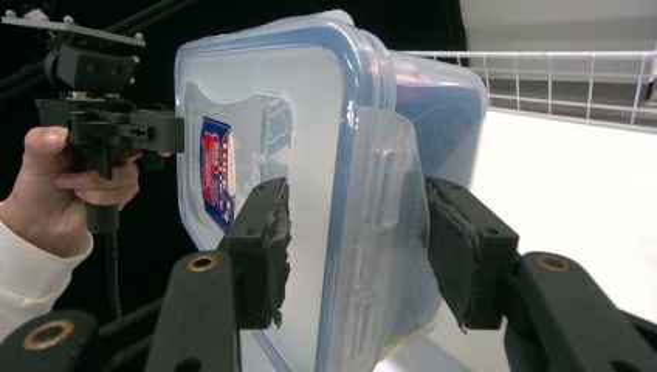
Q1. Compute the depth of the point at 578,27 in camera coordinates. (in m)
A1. 1.349

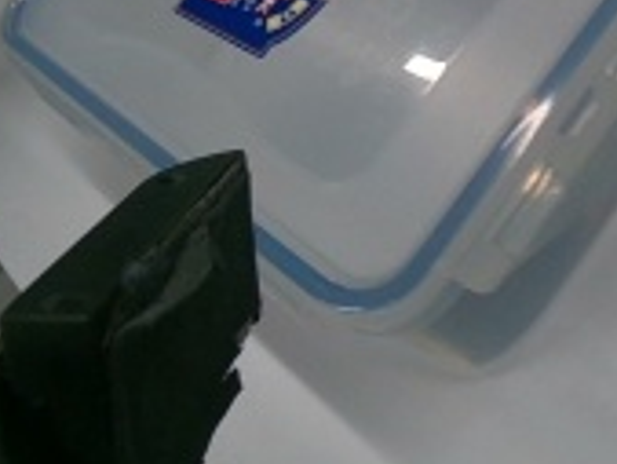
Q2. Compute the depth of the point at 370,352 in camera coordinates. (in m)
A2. 0.228

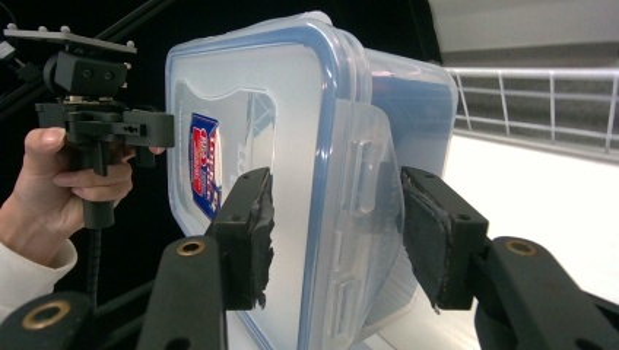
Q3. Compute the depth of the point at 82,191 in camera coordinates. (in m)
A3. 0.270

